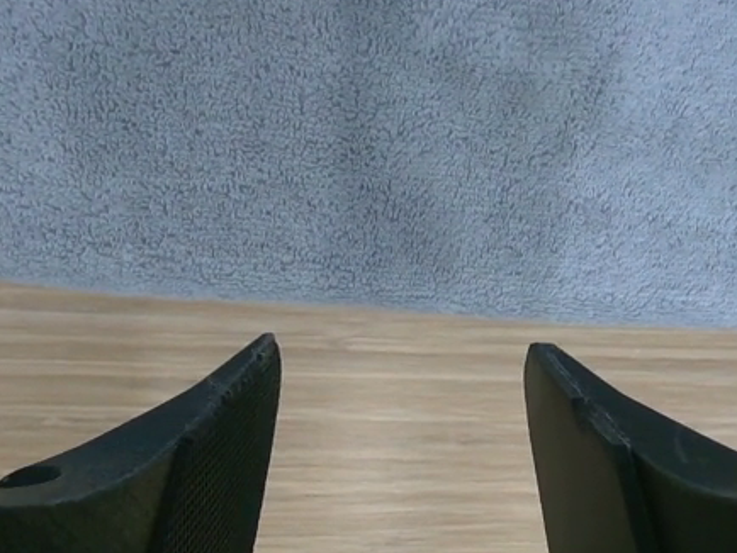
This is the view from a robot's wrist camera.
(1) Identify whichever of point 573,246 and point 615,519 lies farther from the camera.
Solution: point 573,246
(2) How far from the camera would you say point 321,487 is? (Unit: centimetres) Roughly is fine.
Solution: 24 centimeters
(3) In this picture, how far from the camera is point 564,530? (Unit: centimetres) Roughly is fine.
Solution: 11 centimeters
